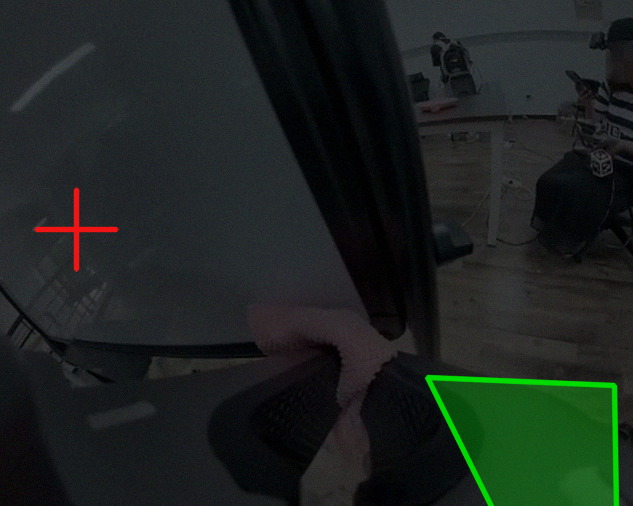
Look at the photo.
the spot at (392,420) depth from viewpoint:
76 mm.
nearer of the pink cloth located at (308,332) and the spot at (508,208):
The pink cloth located at (308,332).
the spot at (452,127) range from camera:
627 mm.
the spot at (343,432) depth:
102 mm.
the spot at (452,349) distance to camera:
737 mm.
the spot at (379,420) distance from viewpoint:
84 mm.
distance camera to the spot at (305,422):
78 mm.
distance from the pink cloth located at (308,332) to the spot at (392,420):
53 mm.
